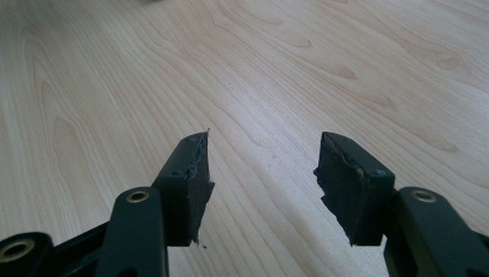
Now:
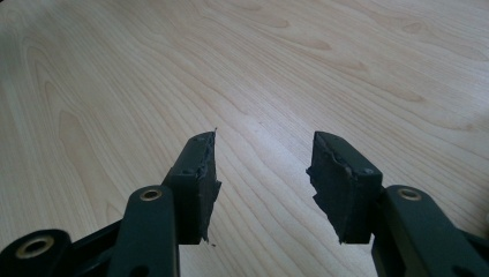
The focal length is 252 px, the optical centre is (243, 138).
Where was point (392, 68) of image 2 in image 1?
[424, 109]
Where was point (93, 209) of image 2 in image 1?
hidden
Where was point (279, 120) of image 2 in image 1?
[295, 156]
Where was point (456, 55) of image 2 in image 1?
out of view
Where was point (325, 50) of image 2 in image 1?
[350, 79]
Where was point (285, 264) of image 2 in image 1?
out of view
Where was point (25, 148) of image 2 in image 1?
[15, 156]
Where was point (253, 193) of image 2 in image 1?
[261, 239]
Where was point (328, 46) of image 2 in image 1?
[353, 75]
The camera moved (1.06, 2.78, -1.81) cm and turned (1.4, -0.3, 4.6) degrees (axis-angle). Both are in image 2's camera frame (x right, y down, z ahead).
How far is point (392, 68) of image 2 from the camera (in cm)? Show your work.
Match in image 1: (424, 109)
Lens distortion: small
Without the rotation = (424, 109) rotated by (-1.4, 0.3, -4.6) degrees = (423, 101)
Disparity in y = 101 - 68 = 33 px
Pixels from centre = 101 - 138 = -37 px
Depth = (focal length * move down - pixels from centre * move ahead) / disparity = (252 * 2.78 - (-37) * (-1.81)) / 33 = (700.56 - 66.97) / 33 = 633.59 / 33 = 19.2 cm
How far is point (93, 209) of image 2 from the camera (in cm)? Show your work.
Match in image 1: hidden, so can't triangulate
Depth ~ 19.3 cm
